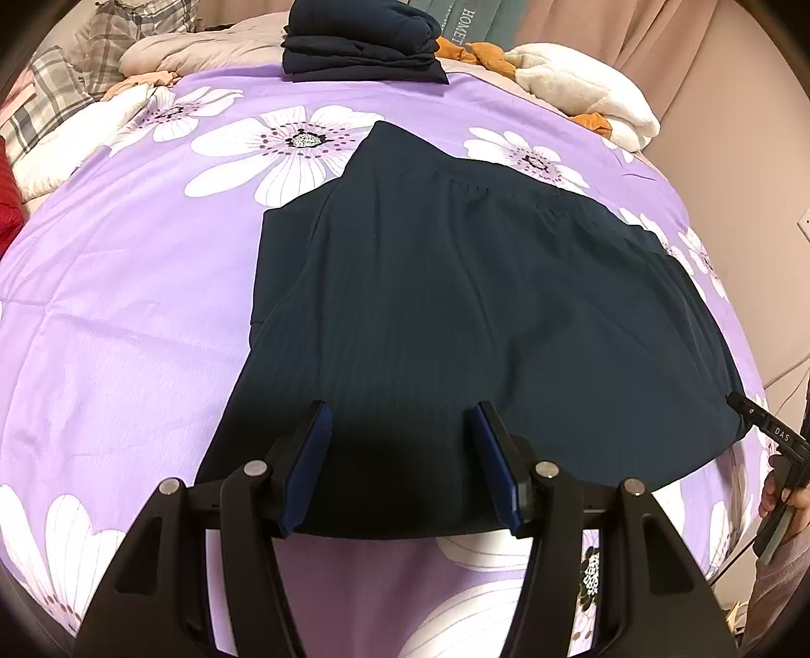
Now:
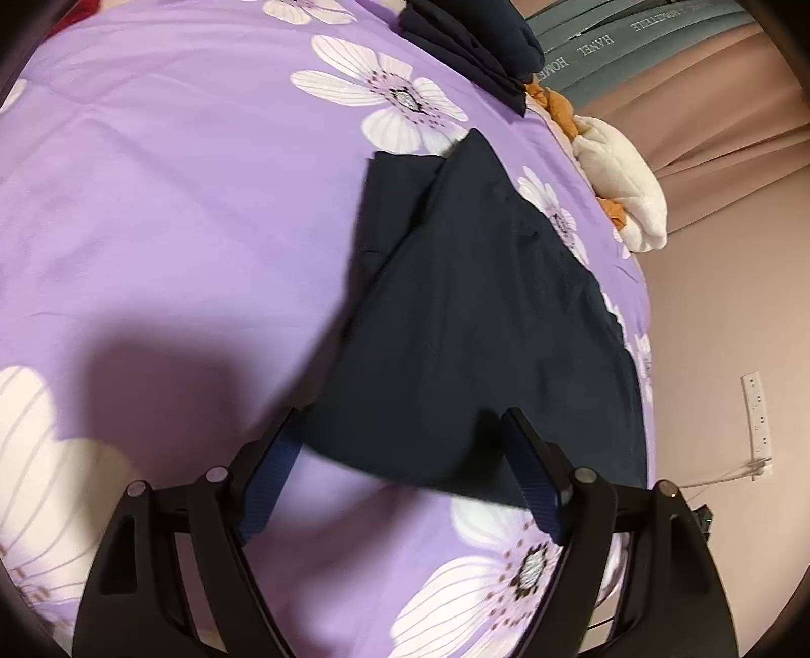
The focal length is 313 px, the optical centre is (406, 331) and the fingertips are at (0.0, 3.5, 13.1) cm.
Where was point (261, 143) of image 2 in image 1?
[167, 268]
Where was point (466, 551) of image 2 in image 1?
[485, 578]
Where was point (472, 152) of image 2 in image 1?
[370, 149]
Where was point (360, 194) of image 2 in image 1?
[256, 264]
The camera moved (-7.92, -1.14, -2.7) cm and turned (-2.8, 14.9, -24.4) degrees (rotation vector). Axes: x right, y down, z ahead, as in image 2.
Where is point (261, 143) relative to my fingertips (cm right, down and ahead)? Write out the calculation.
Same point in image 1: (167, 268)
Lens distortion: too large to triangulate
Estimated depth ≈ 14.2 cm
Right of the camera ≈ -8.4 cm
Down from the camera ≈ -10.9 cm
Offset = (right, down, depth) − fingertips = (-8.4, -10.9, 14.2) − (0.0, 3.5, 13.1) = (-8.4, -14.4, 1.1) cm
Between the fingers? no
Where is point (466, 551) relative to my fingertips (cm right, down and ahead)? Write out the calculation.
Same point in image 1: (485, 578)
Lens distortion: too large to triangulate
Estimated depth ≈ 14.2 cm
Right of the camera ≈ 3.4 cm
Down from the camera ≈ 12.4 cm
Offset = (right, down, depth) − fingertips = (3.4, 12.4, 14.2) − (0.0, 3.5, 13.1) = (3.4, 8.9, 1.1) cm
Between the fingers? no
